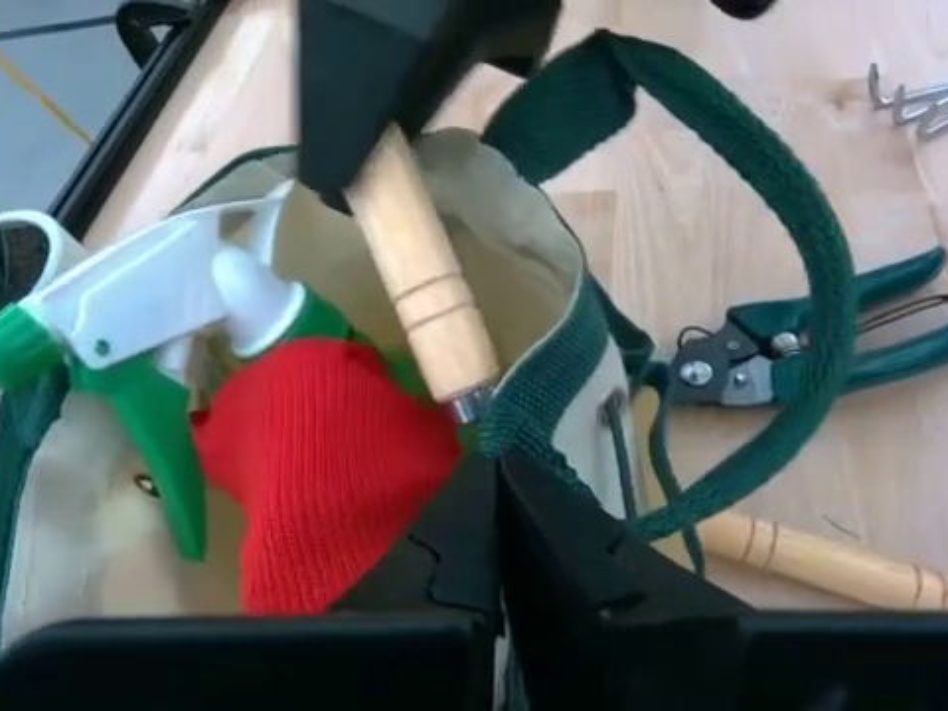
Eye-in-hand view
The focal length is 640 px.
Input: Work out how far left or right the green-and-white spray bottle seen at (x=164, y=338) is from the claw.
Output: 7.1 cm to the left.
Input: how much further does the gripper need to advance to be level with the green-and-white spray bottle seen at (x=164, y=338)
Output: 4.5 cm.
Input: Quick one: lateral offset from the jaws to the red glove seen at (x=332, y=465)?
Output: 2.8 cm to the left.
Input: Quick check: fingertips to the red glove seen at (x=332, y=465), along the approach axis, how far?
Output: 1.4 cm.
